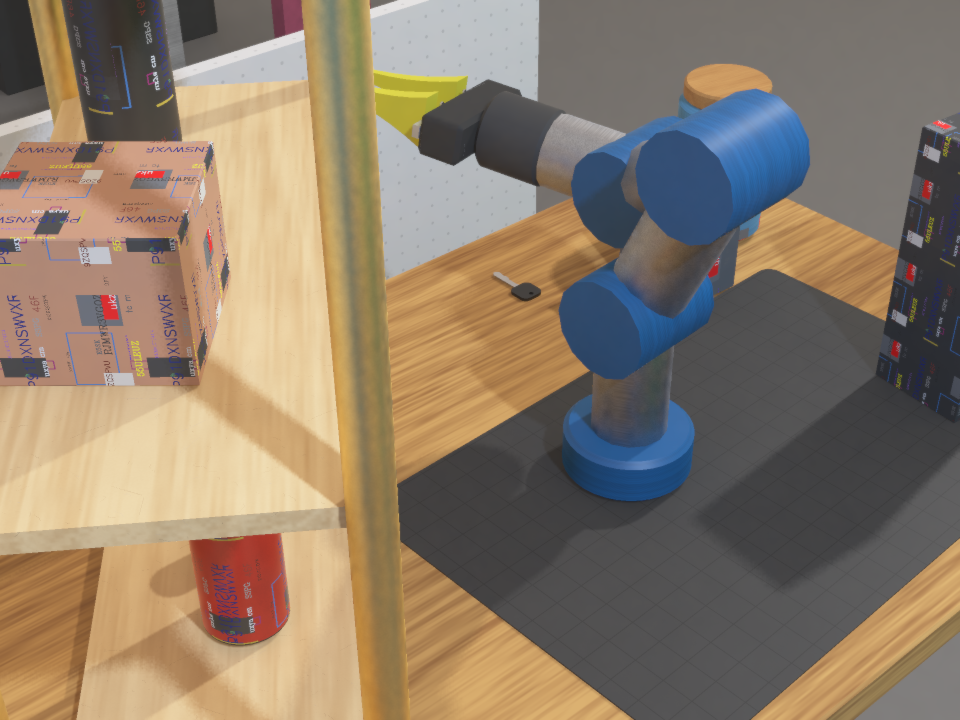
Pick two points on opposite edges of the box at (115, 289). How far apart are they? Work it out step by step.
Real size ~ 11.6 cm
Edge pixels: (115, 142), (115, 385)
Apparent size = 385 - 142 = 243 px
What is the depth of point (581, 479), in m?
0.959
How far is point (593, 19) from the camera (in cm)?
400.9
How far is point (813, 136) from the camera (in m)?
3.393
